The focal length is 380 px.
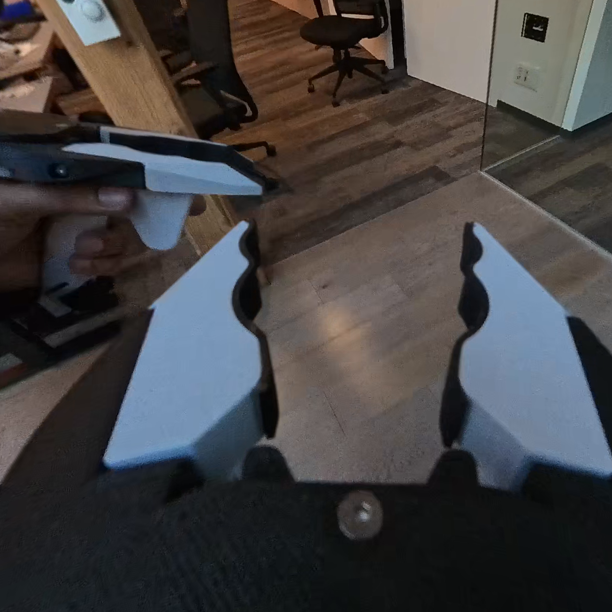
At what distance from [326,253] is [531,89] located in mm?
1549

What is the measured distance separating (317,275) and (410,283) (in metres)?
0.413

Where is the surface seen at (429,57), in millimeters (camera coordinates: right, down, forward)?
(916, -1835, 2430)

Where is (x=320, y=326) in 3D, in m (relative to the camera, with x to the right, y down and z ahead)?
(0.077, 0.061, 1.504)

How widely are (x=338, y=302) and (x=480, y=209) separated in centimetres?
83.3

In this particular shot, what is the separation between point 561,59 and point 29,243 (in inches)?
91.79

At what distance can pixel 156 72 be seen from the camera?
1.003 m

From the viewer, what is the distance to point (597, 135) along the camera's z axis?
69.37 inches

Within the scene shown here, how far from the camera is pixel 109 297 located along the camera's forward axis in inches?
74.10

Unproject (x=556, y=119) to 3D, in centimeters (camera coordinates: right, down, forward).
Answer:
(141.3, -104.9, 179.6)

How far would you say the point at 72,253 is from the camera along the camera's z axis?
0.265 meters

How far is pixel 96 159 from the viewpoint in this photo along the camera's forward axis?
0.202 meters

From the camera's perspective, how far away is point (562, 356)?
0.237ft

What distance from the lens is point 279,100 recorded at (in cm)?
295.8

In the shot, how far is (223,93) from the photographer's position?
76.81 inches

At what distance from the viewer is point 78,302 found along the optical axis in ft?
6.157
